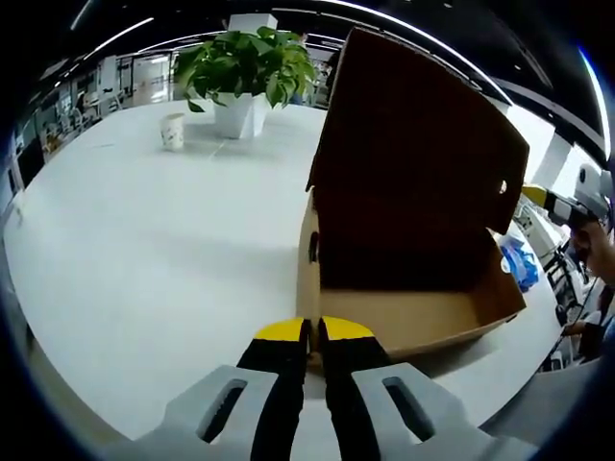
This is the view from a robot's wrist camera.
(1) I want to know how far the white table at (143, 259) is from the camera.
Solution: 18.8 cm
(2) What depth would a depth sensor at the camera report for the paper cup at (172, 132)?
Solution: 34.5 cm
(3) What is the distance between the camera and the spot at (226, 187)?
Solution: 31.7 cm
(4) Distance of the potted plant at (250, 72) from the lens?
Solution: 32.0 cm
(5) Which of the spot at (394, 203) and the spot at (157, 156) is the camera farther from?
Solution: the spot at (157, 156)
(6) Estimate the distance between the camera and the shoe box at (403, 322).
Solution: 19.2 cm
